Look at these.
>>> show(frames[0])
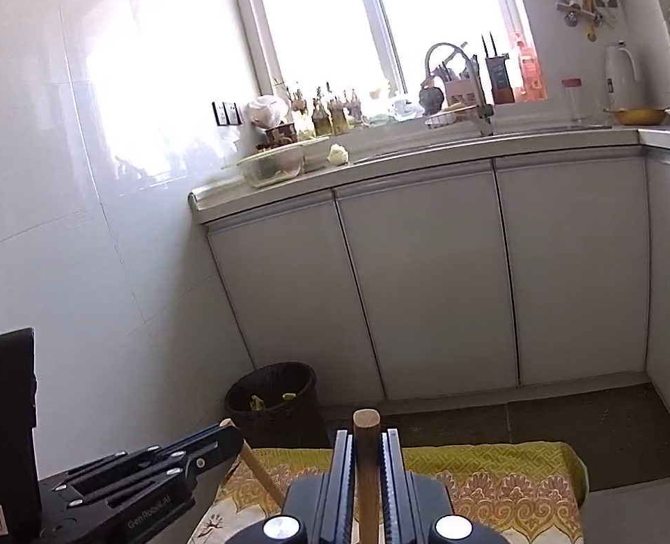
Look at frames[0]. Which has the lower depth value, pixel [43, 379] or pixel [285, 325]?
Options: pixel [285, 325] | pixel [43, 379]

pixel [43, 379]

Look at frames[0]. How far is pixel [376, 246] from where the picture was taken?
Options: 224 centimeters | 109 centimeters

109 centimeters

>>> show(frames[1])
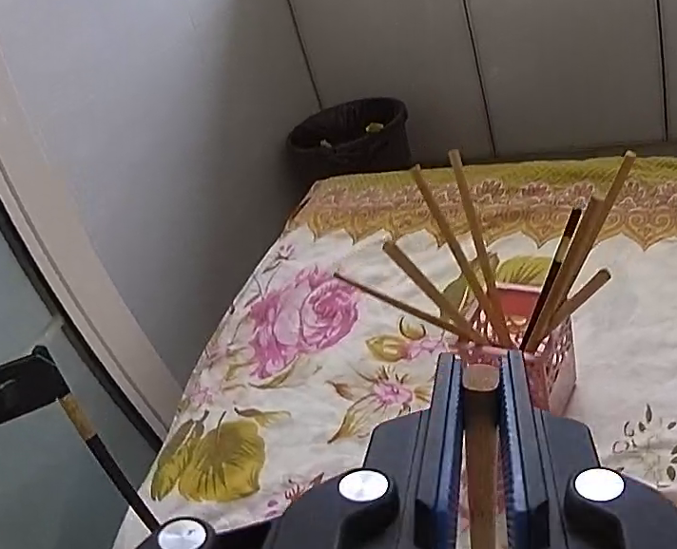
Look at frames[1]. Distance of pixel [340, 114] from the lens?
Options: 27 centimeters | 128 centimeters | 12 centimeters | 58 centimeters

128 centimeters

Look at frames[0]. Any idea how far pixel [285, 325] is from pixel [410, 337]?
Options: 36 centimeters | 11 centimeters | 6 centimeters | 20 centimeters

36 centimeters

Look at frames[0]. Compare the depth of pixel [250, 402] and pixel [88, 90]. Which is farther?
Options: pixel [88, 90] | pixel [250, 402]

pixel [250, 402]

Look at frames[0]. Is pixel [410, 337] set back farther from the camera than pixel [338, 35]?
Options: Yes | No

No

